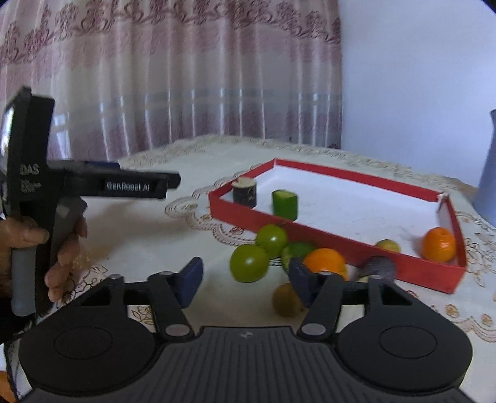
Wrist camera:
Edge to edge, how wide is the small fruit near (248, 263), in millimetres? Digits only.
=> 35
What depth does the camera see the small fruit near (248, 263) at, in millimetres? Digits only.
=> 198
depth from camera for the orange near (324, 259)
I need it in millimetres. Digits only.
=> 174
